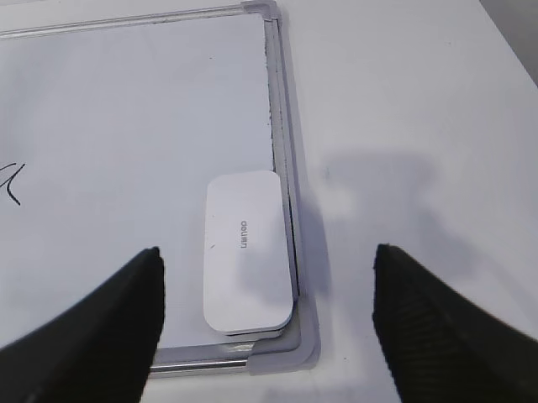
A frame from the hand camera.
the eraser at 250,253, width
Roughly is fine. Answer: About 0.06 meters
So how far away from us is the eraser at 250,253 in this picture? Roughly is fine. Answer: About 0.30 meters
